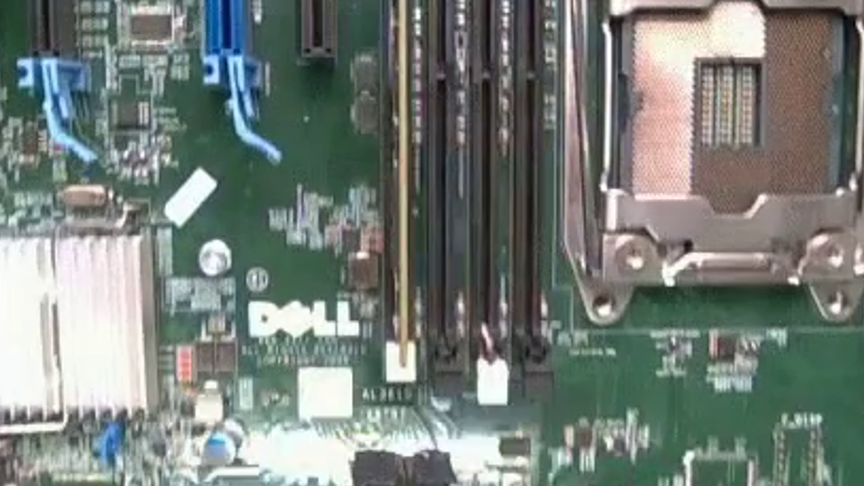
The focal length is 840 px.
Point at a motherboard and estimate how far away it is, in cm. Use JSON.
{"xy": [448, 90], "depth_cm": 19.3}
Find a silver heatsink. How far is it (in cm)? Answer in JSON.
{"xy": [56, 334], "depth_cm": 19.5}
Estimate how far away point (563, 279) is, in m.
0.20
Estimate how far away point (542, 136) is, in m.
0.20
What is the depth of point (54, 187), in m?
0.20
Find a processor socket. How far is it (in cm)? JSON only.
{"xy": [731, 60], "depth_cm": 19.2}
